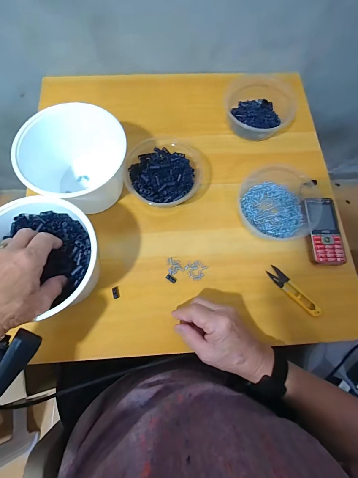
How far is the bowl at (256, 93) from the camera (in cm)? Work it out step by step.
Opposite edges: (225, 108), (296, 108)
Physical size ≈ 14.9 cm
Size in pixels = 296 - 225 = 71 px
Focal length ≈ 260 px
Distance = focal length * physical size / size in pixels = 260 * 14.9 / 71 = 54.6 cm
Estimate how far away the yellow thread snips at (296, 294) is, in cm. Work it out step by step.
Opposite edges: (271, 265), (320, 314)
Physical size ≈ 11.9 cm
Size in pixels = sqrt((320 - 271)^2 + (314 - 265)^2) = 69 px
Distance = focal length * physical size / size in pixels = 260 * 11.9 / 69 = 44.8 cm
